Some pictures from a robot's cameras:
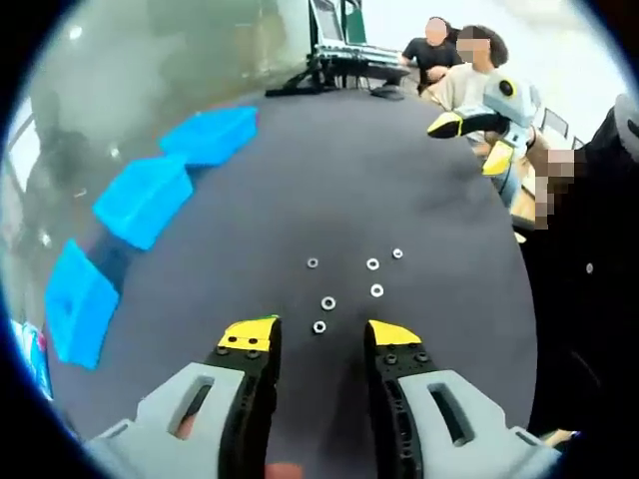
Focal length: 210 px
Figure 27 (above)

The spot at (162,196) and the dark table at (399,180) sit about 29cm from each other.
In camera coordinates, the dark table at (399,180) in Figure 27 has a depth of 24cm.
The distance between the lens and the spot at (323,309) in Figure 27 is 15cm.
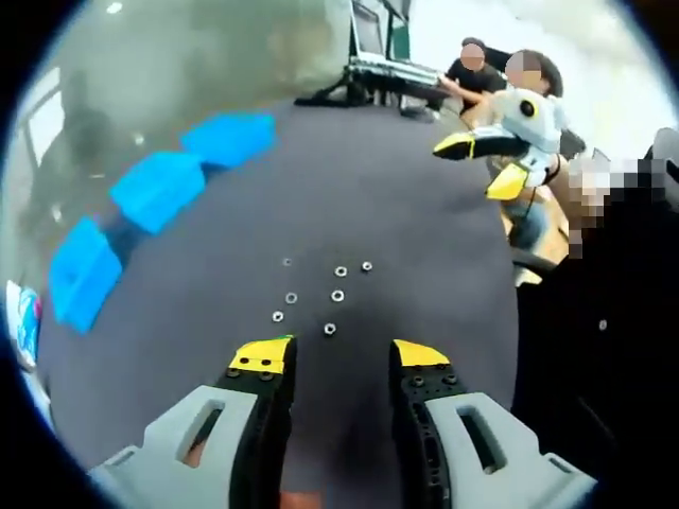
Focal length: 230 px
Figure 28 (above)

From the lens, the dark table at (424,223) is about 24cm away.
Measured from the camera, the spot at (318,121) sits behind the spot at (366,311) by 30cm.
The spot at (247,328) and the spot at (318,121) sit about 48cm from each other.
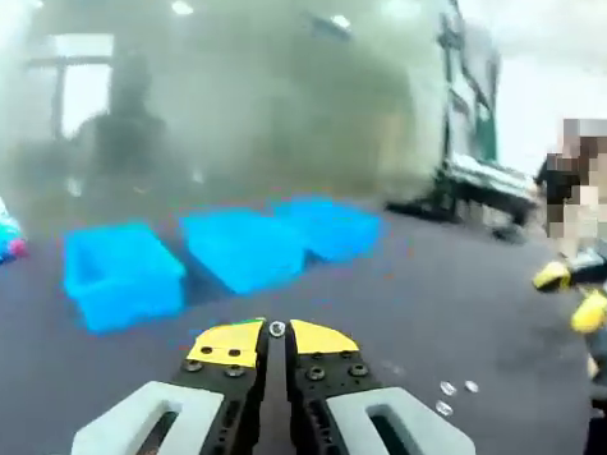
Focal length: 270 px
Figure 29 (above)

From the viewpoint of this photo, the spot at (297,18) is 55cm away.
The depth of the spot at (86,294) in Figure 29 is 18cm.
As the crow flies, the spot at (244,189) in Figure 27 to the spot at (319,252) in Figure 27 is 13cm.
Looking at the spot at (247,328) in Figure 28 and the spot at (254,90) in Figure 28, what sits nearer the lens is the spot at (247,328) in Figure 28.
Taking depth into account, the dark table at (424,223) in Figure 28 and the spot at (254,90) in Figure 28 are 71cm apart.
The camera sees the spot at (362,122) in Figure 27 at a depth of 36cm.
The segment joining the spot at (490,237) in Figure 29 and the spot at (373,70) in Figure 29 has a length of 65cm.
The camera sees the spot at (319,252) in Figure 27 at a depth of 18cm.
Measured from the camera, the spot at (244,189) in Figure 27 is 24cm away.
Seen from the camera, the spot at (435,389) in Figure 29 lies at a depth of 18cm.
